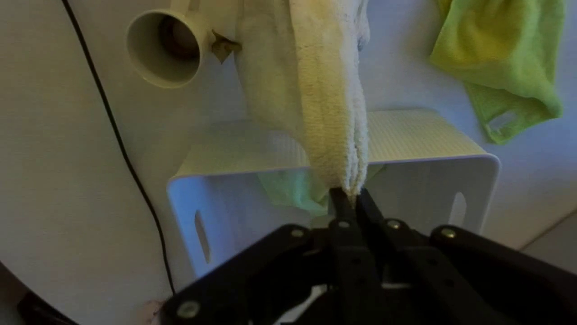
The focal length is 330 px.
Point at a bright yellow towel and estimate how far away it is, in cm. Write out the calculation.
Pixel: (500, 50)
Edges: (445, 72), (555, 72)
Span in pixels = 555 - 445 = 110 px
Physical span ~ 14.3 cm
Depth = focal length * physical span / span in pixels = 330 * 14.3 / 110 = 42.9 cm
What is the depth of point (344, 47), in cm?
15.4
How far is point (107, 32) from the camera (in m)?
0.444
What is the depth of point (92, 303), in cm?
76.0
